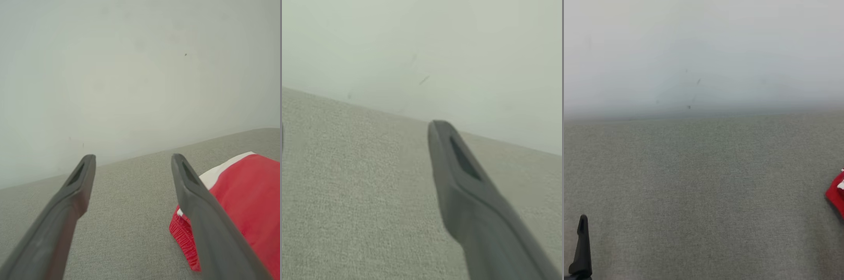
Along the camera's viewing axis, the surface at (358, 110) is 45.0 cm out.
From the lens, the surface at (406, 131) is about 44.2 cm away.
From the camera's viewpoint, the farther of the surface at (484, 271) and the surface at (489, 58) is the surface at (489, 58).
